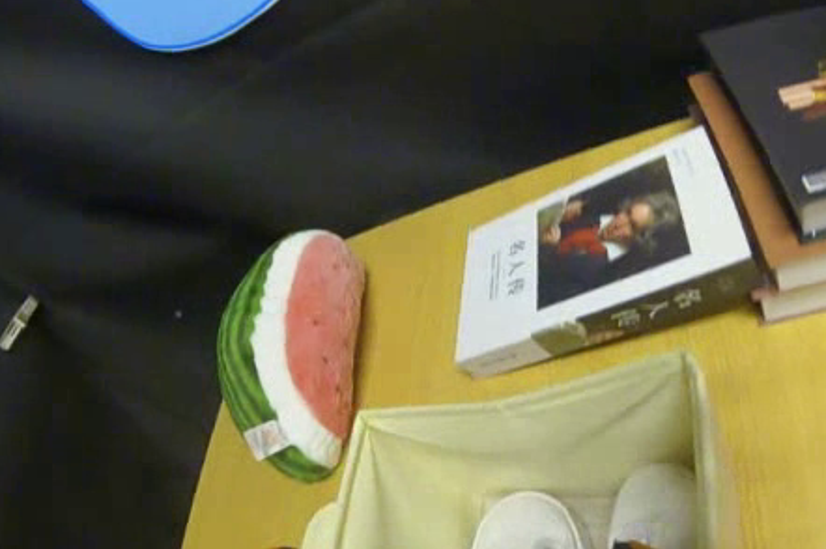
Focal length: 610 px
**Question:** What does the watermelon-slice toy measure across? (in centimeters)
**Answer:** 14.0 centimeters

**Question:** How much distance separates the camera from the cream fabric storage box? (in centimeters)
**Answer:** 35.9 centimeters

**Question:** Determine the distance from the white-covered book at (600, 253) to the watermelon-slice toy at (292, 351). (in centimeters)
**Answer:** 29.3 centimeters

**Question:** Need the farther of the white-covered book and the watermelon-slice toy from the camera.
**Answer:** the watermelon-slice toy

